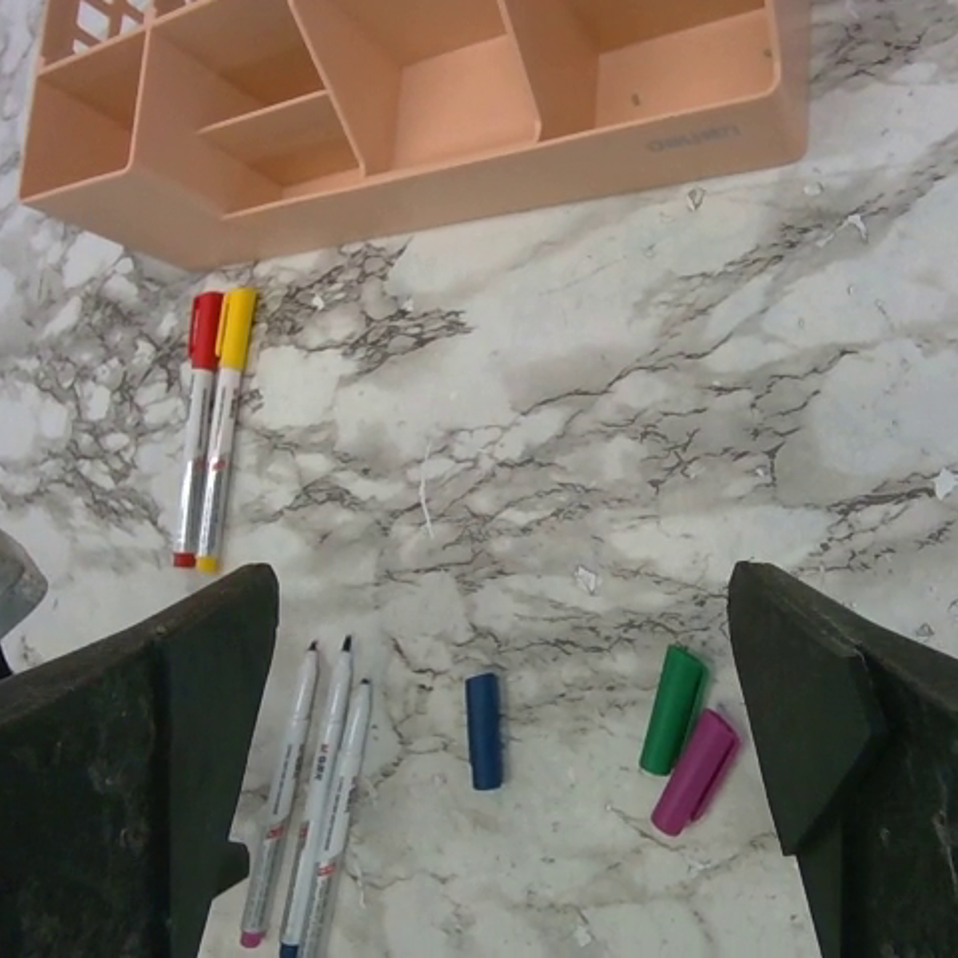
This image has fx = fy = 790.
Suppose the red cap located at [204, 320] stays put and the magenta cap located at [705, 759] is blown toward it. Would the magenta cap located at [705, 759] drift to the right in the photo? no
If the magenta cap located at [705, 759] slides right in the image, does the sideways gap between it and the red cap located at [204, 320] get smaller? no
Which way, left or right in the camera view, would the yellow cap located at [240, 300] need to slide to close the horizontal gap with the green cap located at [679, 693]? right
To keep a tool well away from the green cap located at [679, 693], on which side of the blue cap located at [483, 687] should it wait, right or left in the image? left
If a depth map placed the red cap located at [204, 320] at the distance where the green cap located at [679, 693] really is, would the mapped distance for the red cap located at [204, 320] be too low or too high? too low
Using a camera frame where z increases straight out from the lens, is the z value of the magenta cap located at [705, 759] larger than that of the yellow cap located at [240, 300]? no
